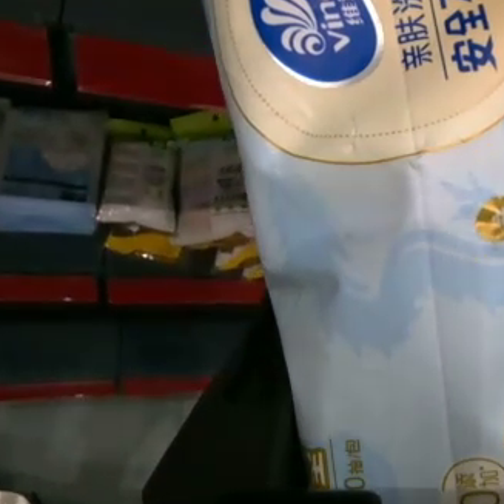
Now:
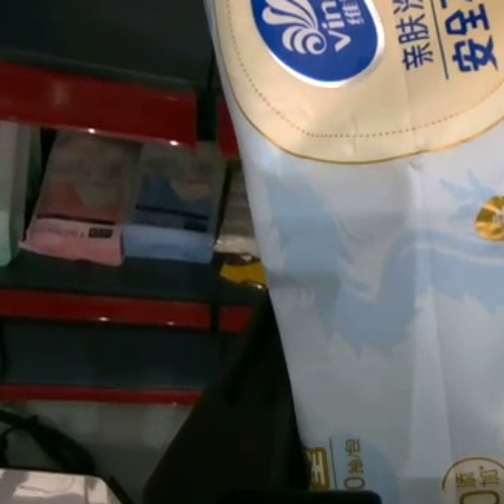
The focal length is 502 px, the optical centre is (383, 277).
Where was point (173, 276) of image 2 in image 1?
[51, 250]
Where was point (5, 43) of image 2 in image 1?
out of view
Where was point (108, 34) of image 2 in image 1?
out of view
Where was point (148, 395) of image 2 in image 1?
[38, 390]
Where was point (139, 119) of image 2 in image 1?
out of view
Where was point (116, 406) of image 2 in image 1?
[1, 406]
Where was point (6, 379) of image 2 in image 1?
out of view
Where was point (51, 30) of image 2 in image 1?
out of view
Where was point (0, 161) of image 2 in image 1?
out of view
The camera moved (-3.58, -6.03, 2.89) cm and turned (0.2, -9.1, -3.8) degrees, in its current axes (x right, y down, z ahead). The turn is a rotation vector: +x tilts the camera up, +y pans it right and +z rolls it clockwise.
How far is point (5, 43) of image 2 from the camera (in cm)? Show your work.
Match in image 1: out of view, so can't triangulate
Depth ≈ 31.4 cm
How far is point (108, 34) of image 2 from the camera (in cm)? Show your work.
Match in image 1: out of view, so can't triangulate
Depth ≈ 33.9 cm
